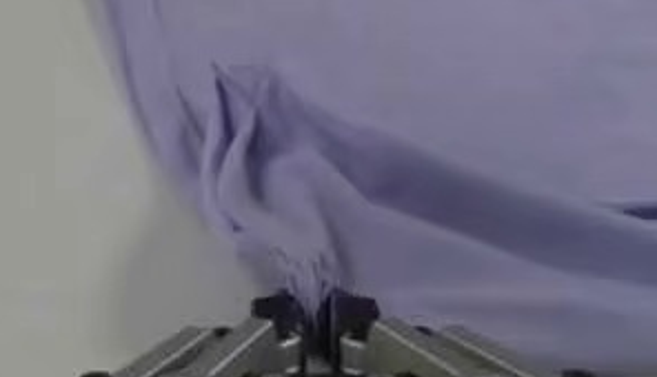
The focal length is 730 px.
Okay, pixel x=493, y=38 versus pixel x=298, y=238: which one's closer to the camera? pixel x=298, y=238
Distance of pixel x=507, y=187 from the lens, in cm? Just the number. 30
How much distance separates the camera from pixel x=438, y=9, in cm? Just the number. 41
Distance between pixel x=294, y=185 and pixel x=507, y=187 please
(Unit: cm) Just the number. 9
